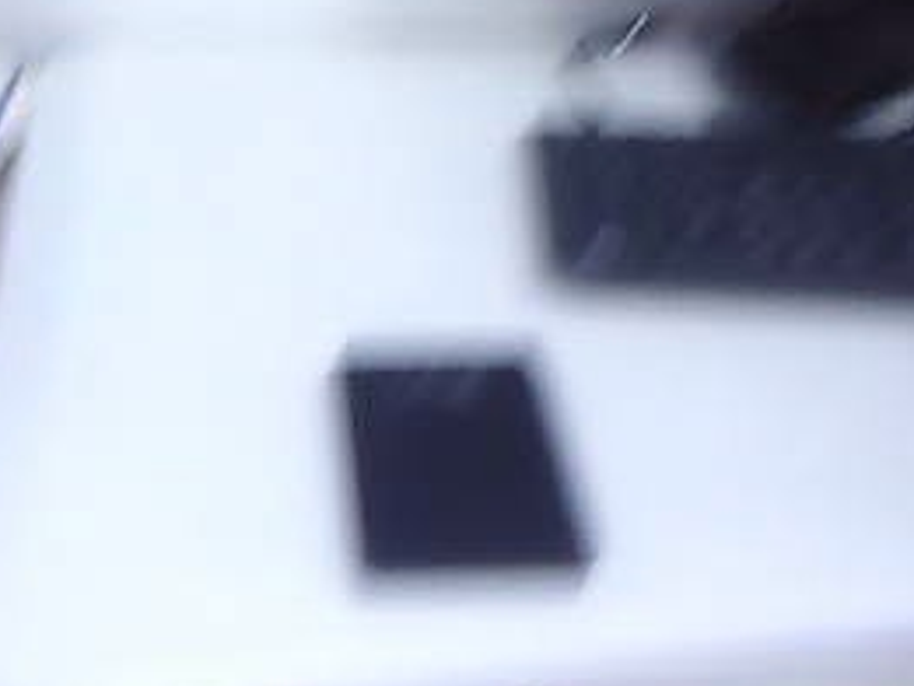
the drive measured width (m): 0.08
